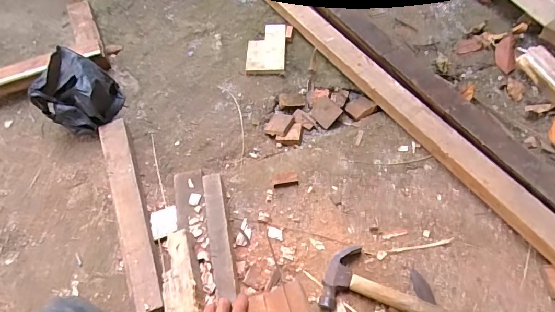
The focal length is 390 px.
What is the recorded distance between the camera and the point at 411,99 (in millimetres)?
864

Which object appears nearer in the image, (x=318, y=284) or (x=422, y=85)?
(x=318, y=284)

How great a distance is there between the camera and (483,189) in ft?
2.521

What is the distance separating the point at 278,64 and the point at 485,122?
19.91 inches

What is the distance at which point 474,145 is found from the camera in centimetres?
79.8

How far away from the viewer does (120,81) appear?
101.3 centimetres

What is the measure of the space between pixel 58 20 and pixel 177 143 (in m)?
0.636

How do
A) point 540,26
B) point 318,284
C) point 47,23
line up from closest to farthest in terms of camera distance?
point 318,284
point 540,26
point 47,23

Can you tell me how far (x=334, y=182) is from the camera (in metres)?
0.827

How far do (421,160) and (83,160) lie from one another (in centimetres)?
76.5

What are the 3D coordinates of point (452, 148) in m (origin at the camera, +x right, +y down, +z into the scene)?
(0.362, -0.016, 0.800)

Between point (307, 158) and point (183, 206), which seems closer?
point (183, 206)

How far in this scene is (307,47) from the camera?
1046 millimetres

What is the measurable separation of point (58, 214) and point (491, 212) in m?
0.898

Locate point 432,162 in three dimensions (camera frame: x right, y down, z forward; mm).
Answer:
(335, 13, 835)

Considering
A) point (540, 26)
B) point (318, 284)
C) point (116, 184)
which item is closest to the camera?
point (318, 284)

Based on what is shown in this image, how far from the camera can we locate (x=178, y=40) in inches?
42.90

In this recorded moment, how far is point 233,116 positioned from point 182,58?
25.5 cm

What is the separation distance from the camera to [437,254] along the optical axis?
73.4 centimetres

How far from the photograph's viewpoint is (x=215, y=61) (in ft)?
3.401

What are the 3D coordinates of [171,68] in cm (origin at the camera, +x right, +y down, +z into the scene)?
(-28.4, -23.3, 103.1)

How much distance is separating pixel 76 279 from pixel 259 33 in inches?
29.31

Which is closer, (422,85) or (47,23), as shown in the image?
(422,85)
